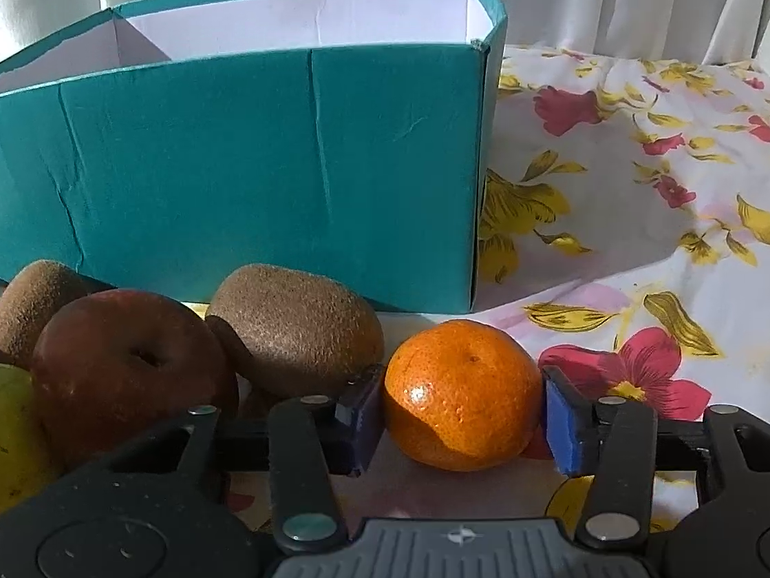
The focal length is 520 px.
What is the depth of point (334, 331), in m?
0.152
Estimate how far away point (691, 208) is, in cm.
27.3
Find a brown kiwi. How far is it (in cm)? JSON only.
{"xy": [295, 331], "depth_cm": 14.9}
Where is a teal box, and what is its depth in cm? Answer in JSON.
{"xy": [310, 123], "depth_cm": 15.1}
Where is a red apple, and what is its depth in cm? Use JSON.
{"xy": [119, 362], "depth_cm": 11.1}
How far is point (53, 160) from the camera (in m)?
0.152
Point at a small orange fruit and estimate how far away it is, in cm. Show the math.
Position in the image: (463, 387)
Endpoints: (384, 395), (543, 395)
Size in the image = 543 - 384 = 159 px
True size: about 3.8 cm
Depth = focal length * true size / size in the image = 520 * 3.8 / 159 = 12.4 cm
